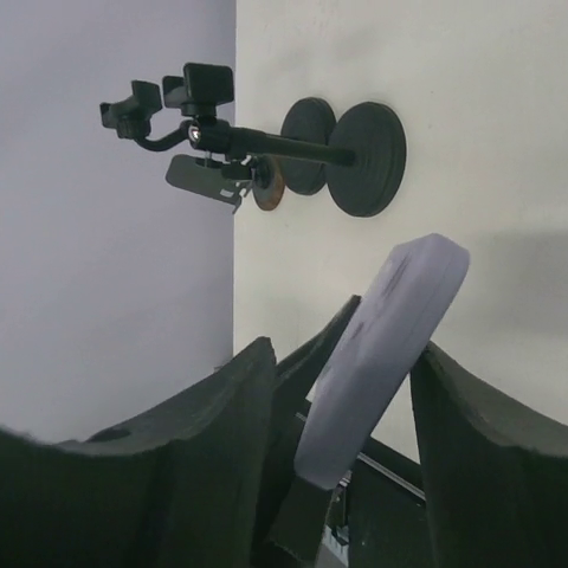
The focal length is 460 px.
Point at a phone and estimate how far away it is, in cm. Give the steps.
Pixel: (387, 343)
Endpoints: (301, 477), (444, 236)
Size in the image = sqrt((444 - 301)**2 + (477 - 236)**2) = 280 px
Actual size ~ 7.3 cm
Distance = focal length * actual size / size in the image = 460 * 7.3 / 280 = 12.0 cm
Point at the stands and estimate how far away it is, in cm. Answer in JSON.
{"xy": [357, 148], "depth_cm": 44.9}
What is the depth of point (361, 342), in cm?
12.0
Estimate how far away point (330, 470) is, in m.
0.12
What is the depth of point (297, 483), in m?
0.19
